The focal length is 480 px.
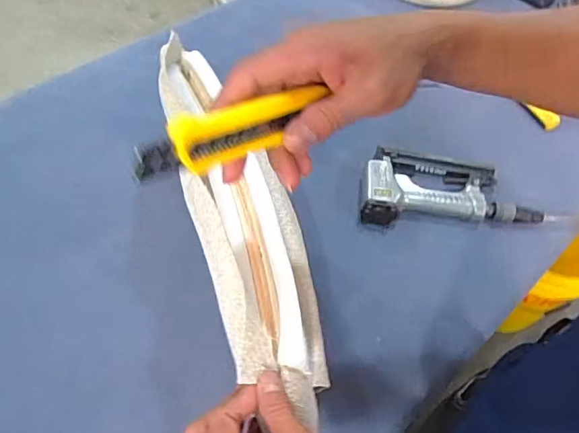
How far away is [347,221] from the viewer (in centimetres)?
65.7

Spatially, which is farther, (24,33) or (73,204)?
(24,33)

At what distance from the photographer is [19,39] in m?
2.003

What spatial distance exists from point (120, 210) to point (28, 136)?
0.185m

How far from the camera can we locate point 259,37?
964 millimetres

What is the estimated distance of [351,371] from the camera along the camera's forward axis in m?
0.550

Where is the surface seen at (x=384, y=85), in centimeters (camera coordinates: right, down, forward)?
(5.6, -7.7, 28.2)

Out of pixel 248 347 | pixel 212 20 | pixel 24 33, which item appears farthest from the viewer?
pixel 24 33

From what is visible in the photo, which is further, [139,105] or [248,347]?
[139,105]

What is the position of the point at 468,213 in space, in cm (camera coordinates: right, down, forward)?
(25.0, -0.4, 67.7)

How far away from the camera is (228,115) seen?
26.3cm

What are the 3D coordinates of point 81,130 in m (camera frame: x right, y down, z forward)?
(-0.308, -0.127, 0.714)

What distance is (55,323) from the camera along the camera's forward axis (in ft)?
1.881

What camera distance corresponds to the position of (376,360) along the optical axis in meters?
0.565

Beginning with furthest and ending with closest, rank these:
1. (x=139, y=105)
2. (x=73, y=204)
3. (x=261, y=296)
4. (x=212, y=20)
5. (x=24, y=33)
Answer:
1. (x=24, y=33)
2. (x=212, y=20)
3. (x=139, y=105)
4. (x=73, y=204)
5. (x=261, y=296)

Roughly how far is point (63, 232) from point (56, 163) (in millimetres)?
110

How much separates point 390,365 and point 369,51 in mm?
400

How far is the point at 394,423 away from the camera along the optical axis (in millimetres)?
534

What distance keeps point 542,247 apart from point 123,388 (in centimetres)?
58.1

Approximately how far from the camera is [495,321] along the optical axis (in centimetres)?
62.4

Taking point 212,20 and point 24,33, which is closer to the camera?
point 212,20

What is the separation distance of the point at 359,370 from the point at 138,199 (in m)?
0.369

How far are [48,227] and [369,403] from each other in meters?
0.471
